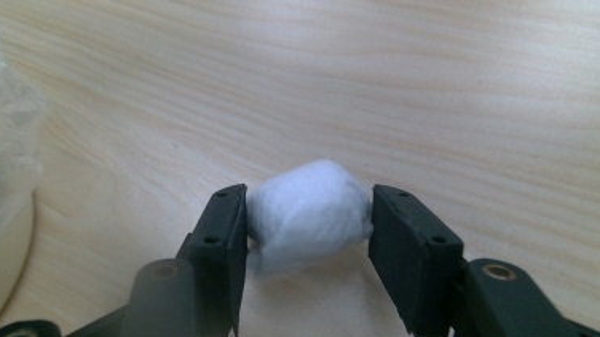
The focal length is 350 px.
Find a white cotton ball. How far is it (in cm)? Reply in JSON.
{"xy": [308, 206], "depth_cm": 9.2}
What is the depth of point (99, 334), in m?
0.062
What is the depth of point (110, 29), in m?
0.207
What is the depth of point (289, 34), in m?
0.184
